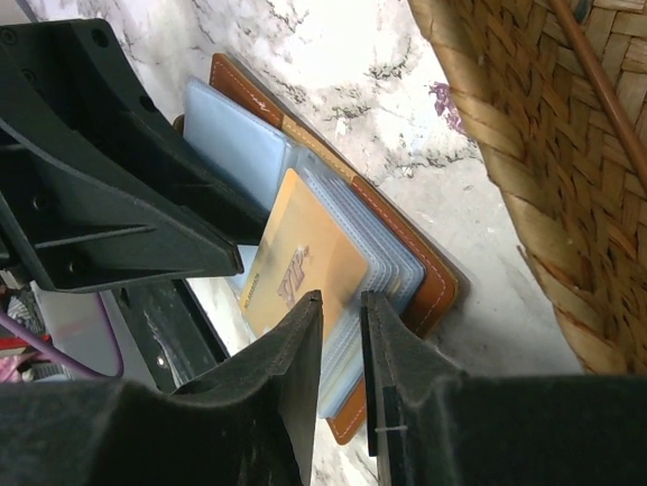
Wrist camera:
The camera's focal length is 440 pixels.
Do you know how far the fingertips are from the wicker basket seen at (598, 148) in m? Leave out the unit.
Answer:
0.089
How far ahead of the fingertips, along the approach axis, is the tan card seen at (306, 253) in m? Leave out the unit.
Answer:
0.025
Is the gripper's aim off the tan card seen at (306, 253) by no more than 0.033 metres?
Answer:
yes
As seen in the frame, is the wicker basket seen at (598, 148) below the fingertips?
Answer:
no
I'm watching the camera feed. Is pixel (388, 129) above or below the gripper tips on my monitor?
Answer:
above
